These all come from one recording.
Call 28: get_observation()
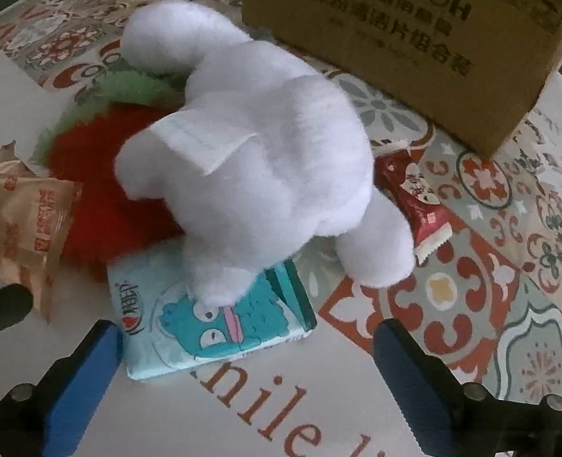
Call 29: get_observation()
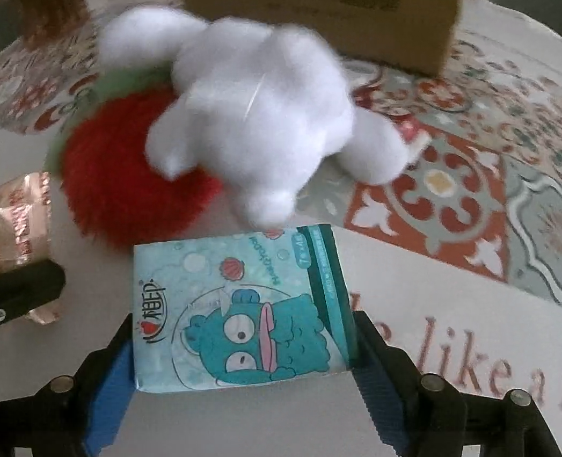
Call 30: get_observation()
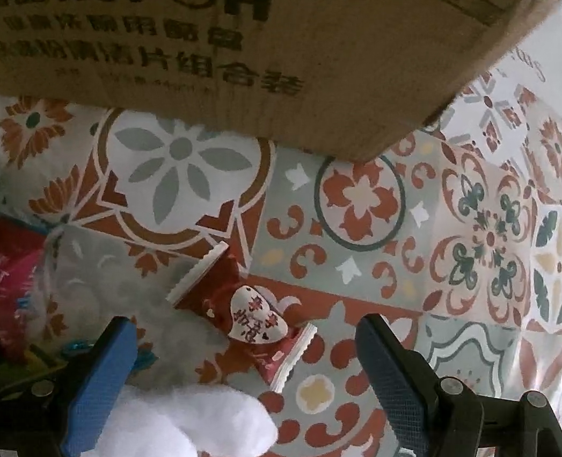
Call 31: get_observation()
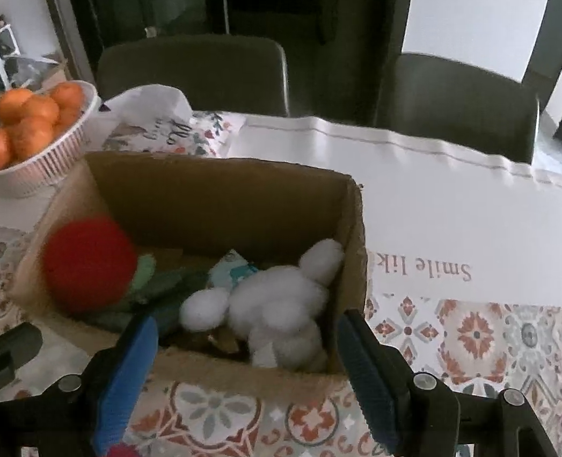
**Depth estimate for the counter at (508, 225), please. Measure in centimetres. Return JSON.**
{"answer_cm": 41.2}

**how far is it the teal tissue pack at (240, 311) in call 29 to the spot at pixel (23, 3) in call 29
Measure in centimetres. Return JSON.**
{"answer_cm": 51.1}

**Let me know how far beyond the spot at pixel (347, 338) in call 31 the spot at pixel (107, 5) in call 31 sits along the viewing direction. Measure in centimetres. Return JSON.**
{"answer_cm": 102.0}

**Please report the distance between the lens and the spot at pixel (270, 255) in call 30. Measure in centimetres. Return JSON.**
{"answer_cm": 15.1}

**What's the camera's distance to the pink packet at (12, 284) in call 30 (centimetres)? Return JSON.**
{"answer_cm": 10.8}

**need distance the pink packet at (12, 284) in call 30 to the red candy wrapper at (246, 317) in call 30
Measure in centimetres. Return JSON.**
{"answer_cm": 10.5}

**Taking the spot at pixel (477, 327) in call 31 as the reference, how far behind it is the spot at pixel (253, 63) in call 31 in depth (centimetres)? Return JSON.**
{"answer_cm": 17.4}

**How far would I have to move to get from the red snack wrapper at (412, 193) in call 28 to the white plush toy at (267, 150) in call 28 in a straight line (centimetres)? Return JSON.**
{"answer_cm": 10.7}

